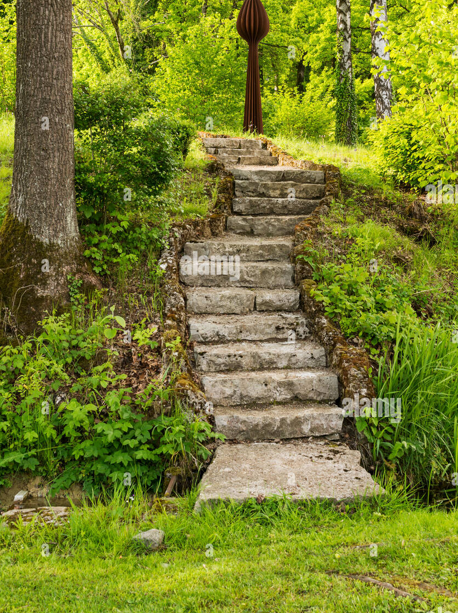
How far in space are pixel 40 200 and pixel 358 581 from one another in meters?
4.21

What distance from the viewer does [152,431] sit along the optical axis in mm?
4491

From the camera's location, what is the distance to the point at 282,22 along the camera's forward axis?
22170mm

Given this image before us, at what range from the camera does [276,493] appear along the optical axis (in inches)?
156

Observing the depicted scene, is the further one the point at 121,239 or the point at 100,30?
the point at 100,30

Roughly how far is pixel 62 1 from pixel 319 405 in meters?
4.61

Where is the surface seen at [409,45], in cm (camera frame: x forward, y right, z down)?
(689, 226, -328)

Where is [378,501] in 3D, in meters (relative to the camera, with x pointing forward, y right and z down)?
(4.03, 1.08, 1.40)

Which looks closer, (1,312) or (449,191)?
(1,312)

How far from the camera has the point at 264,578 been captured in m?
3.09

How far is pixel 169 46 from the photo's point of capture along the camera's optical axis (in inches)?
693

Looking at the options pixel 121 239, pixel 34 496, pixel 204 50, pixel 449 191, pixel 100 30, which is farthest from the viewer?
pixel 100 30

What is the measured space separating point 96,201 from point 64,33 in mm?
1684

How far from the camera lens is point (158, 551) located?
3535mm

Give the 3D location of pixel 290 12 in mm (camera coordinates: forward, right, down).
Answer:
(24337, 2772, -13201)

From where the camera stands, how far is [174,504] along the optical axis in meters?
4.04

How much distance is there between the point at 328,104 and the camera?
18.4 meters

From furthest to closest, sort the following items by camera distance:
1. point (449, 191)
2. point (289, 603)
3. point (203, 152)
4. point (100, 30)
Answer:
point (100, 30) → point (203, 152) → point (449, 191) → point (289, 603)

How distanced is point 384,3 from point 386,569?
463 inches

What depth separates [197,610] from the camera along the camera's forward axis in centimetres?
279

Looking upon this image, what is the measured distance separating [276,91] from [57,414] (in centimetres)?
2121

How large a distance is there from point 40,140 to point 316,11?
20141 mm

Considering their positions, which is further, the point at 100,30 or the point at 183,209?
the point at 100,30
